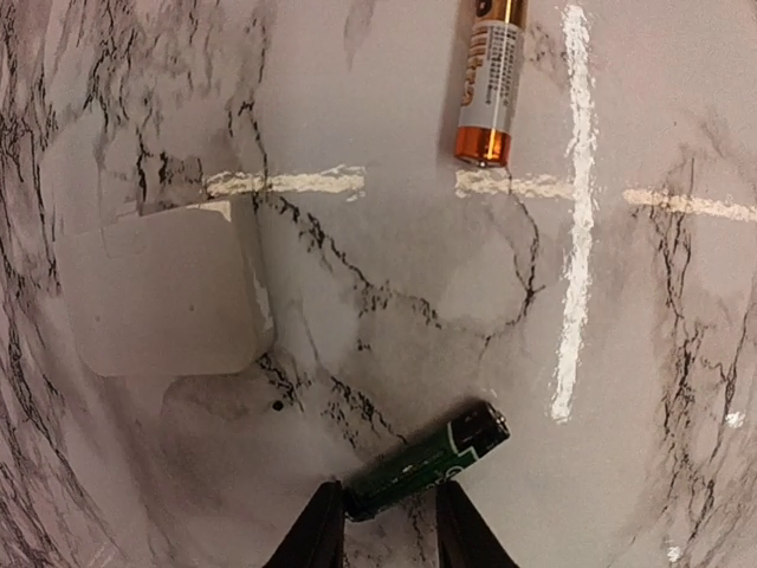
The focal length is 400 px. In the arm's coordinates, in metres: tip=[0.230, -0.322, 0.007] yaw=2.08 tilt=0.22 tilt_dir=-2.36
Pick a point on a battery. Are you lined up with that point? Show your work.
Battery: at (429, 462)
Spot straight below the gripper: (390, 500)
Gap right in the picture ≈ 0.010 m
Gap up in the picture ≈ 0.016 m
Picture right, in the arm's axes = (cos(yaw), sin(yaw)) = (cos(2.08), sin(2.08)) = (-0.487, 0.873)
Picture up, in the arm's axes = (-sin(yaw), cos(yaw)) = (-0.873, -0.487)
Move = gap right × picture right + gap up × picture up = 0.010 × (-0.487, 0.873) + 0.016 × (-0.873, -0.487) = (-0.019, 0.001) m
New position = tip + move = (0.230, -0.322) + (-0.019, 0.001) = (0.211, -0.321) m
Length of the move = √((-0.019)² + 0.001²) = 0.019 m
Lined up (within 0.02 m)? 0.019 < 0.02, so yes
